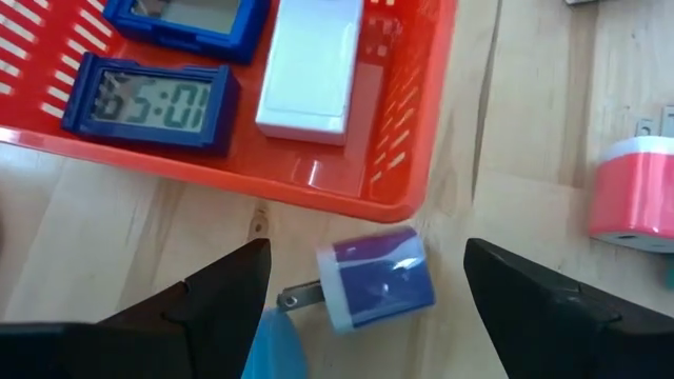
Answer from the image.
How far ahead along the tool axis is the red tray at (348, 173) from the TCP? Roughly is fine. Answer in a sentence. In the pointing direction, the distance still to close between the jaws and the red tray at (348, 173) is 4 cm.
Identify whether the end effector should move up or down in the wrist image to point at the pink-and-white block at (631, 195). Answer in a sentence. Seen from the hand camera, aiming at the pink-and-white block at (631, 195) calls for a shift up.
Side offset from my fingertips to the white rectangular block at (310, 73)? Roughly is fine. Answer in a sentence. Measured left/right from the fingertips, the white rectangular block at (310, 73) sits 2 cm to the left.
